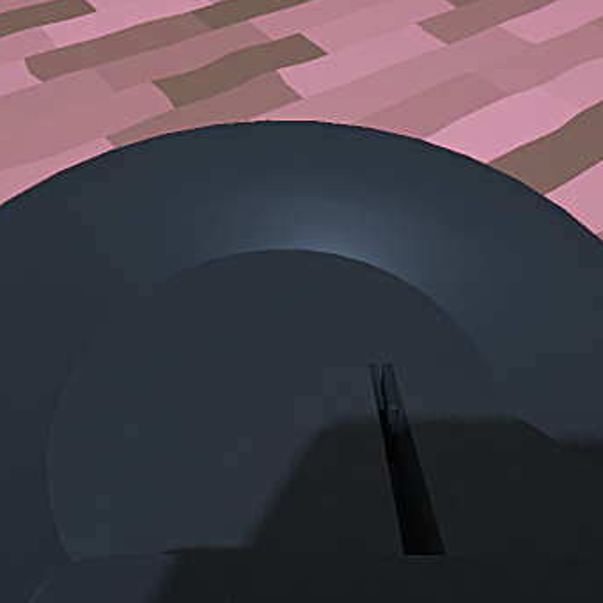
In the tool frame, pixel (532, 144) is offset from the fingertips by 5.6 cm to the right, 3.1 cm up and 10.0 cm forward.
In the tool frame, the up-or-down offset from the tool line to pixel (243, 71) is 5.1 cm up.
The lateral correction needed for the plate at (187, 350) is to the left.
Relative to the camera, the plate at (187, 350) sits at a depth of 15.0 cm.
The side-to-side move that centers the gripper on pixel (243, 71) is 4.1 cm to the left.
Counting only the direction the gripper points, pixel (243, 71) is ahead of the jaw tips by 13.4 cm.
